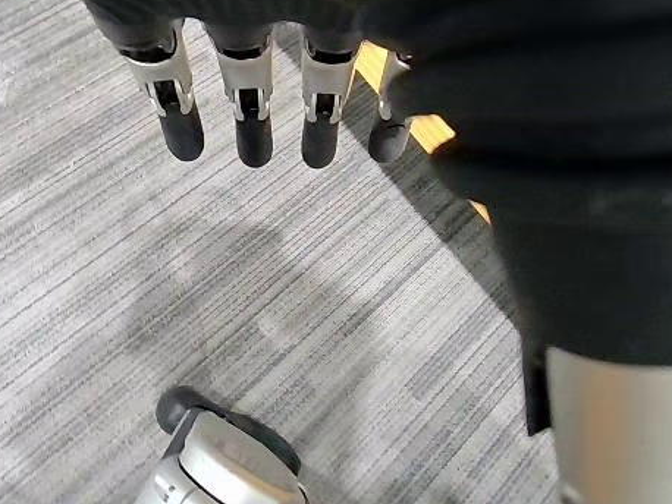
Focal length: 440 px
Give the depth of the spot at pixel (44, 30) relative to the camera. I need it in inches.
22.2 inches, roughly.
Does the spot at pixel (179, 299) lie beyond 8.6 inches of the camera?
Yes.
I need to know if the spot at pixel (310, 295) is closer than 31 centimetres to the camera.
No.
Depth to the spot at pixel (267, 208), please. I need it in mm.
590 millimetres from the camera.
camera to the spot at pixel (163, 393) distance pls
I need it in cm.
I'd say 51.6 centimetres.
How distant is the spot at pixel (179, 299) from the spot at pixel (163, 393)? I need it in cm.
My estimate is 10.9 centimetres.
